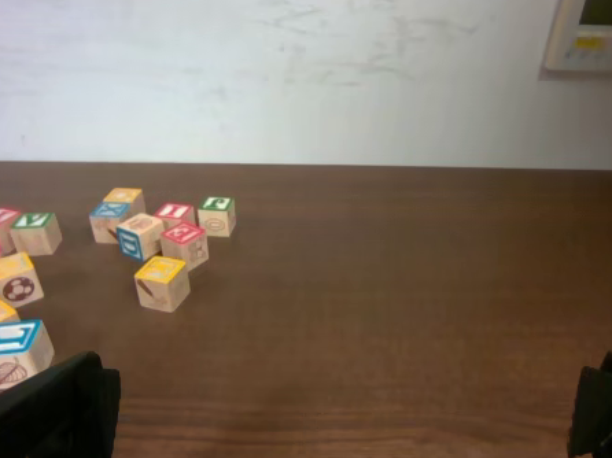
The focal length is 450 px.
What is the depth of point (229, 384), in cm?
30.0
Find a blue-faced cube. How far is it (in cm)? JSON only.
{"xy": [15, 354], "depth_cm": 27.7}
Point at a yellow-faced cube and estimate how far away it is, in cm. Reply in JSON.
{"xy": [161, 277], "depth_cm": 34.8}
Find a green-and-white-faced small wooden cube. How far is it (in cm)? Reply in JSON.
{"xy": [216, 213], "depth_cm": 44.7}
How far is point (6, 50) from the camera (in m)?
0.541
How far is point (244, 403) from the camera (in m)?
0.287
